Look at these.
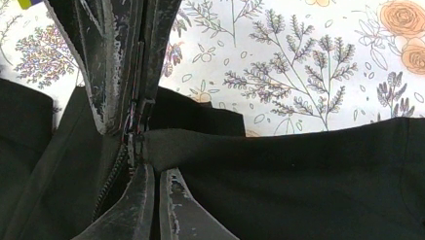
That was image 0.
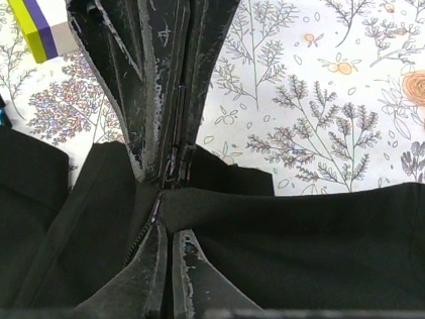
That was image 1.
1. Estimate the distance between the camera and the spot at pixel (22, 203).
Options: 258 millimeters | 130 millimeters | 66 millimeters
258 millimeters
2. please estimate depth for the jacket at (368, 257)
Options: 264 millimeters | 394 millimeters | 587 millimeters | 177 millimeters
264 millimeters
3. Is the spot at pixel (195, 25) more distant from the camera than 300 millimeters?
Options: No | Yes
No
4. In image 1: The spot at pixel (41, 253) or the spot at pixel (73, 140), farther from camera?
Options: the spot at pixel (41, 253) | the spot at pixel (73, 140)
the spot at pixel (73, 140)
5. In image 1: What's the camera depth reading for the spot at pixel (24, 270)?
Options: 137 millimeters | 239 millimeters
239 millimeters
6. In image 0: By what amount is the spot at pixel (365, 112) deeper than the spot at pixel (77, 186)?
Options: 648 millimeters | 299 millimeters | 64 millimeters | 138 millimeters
64 millimeters
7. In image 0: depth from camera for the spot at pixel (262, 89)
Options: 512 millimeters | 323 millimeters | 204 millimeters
323 millimeters
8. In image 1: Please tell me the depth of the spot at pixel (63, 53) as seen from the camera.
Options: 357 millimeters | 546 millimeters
357 millimeters
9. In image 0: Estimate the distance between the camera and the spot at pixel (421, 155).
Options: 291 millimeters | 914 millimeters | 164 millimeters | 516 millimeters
291 millimeters
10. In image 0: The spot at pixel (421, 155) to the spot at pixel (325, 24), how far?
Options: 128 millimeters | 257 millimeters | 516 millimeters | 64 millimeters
128 millimeters
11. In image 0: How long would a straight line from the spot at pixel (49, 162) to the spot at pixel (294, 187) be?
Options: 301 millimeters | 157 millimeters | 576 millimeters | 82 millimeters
157 millimeters
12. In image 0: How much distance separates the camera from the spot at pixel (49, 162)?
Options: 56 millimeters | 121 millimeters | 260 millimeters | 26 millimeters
260 millimeters
